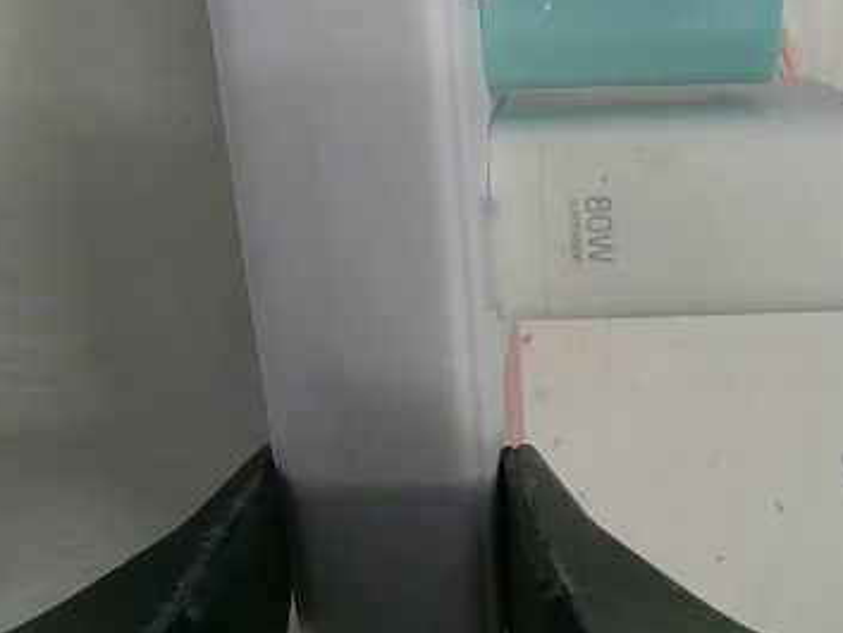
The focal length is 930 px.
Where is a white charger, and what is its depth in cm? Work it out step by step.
Pixel: (691, 199)
Edges: (683, 86), (691, 315)
Apparent size = √((691 - 683)² + (315 - 86)²) = 229 px
Physical size ≈ 3.4 cm
Distance = focal length · physical size / apparent size = 930 · 3.4 / 229 = 13.8 cm
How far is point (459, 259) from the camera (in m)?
0.12
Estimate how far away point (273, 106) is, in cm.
10.8
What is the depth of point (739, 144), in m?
0.13
